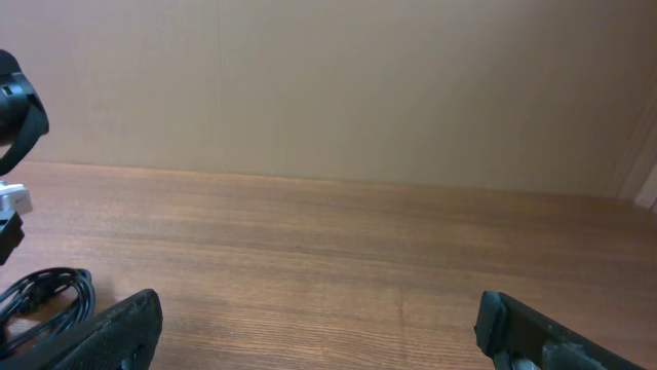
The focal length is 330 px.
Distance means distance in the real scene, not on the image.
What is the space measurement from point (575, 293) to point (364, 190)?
33.0 centimetres

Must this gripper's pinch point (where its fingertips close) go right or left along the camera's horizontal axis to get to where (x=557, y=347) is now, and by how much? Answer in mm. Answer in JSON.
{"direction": "right", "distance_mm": 47}

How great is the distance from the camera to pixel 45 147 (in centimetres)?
65.1

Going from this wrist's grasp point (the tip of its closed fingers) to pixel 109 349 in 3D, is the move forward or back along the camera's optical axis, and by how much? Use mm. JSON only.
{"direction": "back", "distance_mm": 23}

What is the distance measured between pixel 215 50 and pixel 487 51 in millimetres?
444

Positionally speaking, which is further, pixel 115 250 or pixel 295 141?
pixel 295 141

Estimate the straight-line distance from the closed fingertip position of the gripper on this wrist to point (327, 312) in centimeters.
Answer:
26.1

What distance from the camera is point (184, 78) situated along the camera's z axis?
577 millimetres

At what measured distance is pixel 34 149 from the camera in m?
0.65

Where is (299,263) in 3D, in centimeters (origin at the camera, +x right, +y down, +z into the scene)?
(-3.2, 9.7, 40.7)

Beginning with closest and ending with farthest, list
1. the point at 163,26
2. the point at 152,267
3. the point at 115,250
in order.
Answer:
the point at 152,267
the point at 115,250
the point at 163,26

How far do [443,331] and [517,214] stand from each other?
0.32m

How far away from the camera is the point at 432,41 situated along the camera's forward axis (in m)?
0.53

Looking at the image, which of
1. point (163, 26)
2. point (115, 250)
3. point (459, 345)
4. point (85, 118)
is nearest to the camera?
point (459, 345)

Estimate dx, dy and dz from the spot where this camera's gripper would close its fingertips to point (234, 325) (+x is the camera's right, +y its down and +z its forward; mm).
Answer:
(-87, 101, 224)

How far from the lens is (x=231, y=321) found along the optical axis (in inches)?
12.69

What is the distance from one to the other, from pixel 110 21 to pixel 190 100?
0.563 feet

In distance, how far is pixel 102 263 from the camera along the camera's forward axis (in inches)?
15.32

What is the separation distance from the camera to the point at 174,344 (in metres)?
0.30

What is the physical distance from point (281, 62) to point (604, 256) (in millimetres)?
553

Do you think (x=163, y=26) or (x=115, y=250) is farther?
(x=163, y=26)

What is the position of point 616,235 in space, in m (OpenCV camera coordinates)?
(0.441, 0.078, 0.498)

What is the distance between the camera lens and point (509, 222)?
519 mm

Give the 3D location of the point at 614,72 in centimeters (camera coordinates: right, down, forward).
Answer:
(46.5, -18.0, 53.0)

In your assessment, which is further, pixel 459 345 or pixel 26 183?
pixel 26 183

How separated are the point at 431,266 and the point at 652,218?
1.459ft

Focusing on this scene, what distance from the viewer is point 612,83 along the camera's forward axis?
1.762ft
